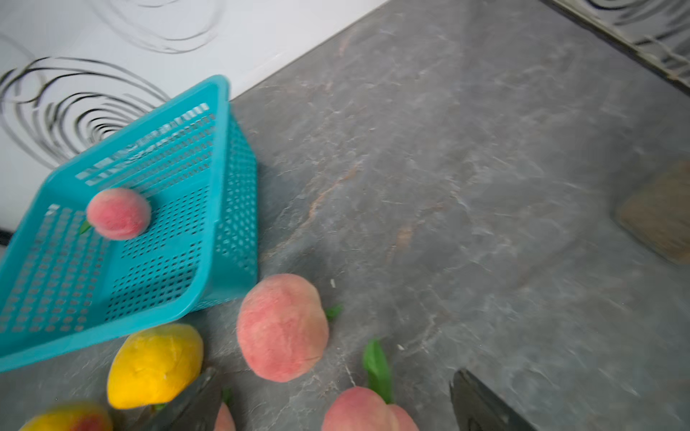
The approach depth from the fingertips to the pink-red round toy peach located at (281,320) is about 69 mm.
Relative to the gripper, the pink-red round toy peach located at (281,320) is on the left.
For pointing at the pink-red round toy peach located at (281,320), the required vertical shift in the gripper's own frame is down.
